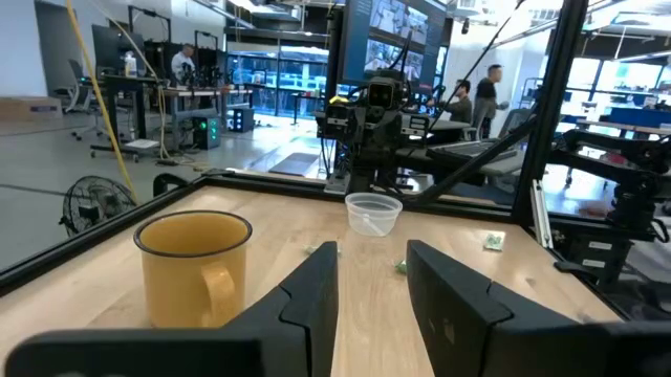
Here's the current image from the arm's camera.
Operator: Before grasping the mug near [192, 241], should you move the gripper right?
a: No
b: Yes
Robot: a
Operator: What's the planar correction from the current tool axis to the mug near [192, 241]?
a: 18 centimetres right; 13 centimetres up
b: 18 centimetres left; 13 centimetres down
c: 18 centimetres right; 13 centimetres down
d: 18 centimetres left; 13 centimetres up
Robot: b
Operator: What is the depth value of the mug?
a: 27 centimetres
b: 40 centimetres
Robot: b
